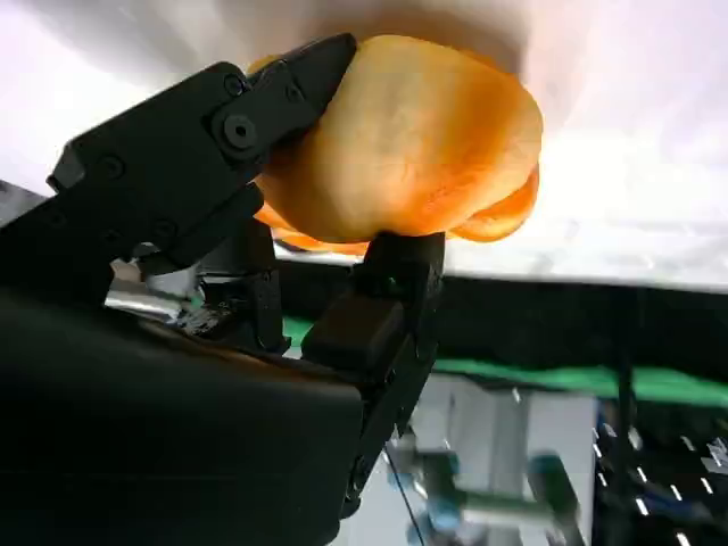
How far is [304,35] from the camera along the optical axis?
0.124 m

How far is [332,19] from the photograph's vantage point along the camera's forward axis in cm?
11.7

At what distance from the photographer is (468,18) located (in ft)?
0.359
